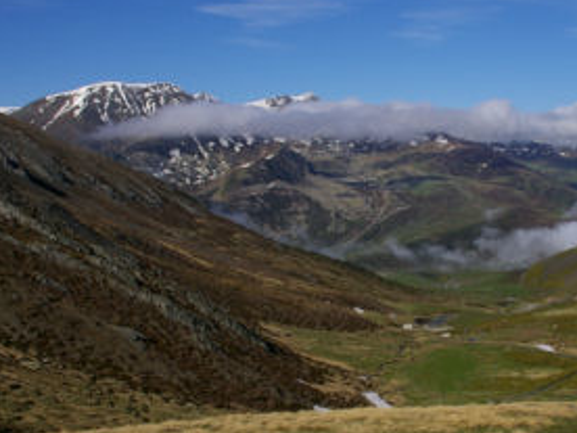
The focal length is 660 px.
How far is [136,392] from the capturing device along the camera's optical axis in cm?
5730

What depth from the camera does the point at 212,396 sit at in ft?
207

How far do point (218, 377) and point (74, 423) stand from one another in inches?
1025

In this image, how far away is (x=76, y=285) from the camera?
73.0 metres

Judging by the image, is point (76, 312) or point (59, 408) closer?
point (59, 408)

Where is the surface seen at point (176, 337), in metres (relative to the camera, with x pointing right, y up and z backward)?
(-11.74, -13.17, -73.87)

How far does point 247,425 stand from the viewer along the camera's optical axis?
38.8 meters

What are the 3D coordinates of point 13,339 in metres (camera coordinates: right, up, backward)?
(-22.14, -10.15, -57.64)

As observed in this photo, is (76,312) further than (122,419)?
Yes

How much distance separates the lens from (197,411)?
5653cm

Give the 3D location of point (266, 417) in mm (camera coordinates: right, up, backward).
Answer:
(-1269, -13164, -43869)

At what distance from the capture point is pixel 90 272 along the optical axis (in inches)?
3059

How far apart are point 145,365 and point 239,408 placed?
9710 mm

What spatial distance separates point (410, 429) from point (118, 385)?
29.7 m

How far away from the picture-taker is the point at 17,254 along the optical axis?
2858 inches

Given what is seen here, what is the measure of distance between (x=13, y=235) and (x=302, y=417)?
156 ft

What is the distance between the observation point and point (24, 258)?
72314 millimetres

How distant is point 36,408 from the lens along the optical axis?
44956 mm

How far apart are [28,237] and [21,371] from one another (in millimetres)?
30744

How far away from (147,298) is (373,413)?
41.1 m
